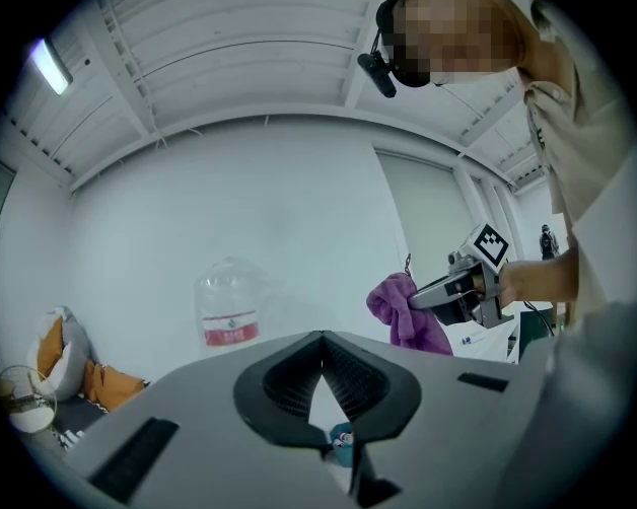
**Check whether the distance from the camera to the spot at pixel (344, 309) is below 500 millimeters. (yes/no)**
No

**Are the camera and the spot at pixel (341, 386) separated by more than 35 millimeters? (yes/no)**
Yes

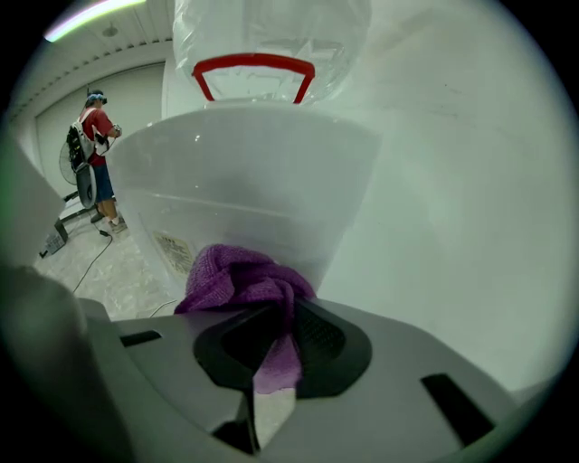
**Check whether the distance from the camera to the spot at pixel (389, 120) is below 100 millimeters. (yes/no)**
No

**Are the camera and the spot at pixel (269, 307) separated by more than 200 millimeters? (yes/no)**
No

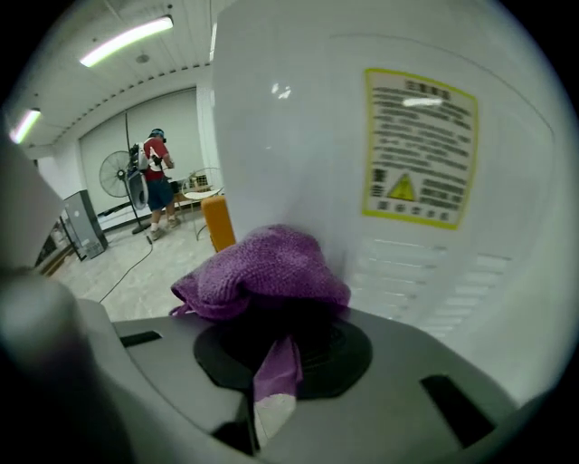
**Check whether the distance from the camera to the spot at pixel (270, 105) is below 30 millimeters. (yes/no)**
No

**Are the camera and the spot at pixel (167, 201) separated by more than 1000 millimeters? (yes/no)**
Yes

